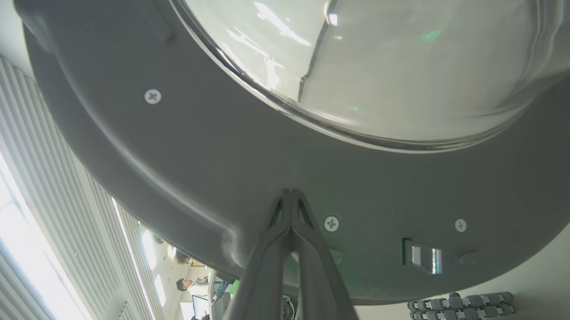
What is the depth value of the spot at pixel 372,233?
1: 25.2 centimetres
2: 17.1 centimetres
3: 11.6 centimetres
3: 11.6 centimetres
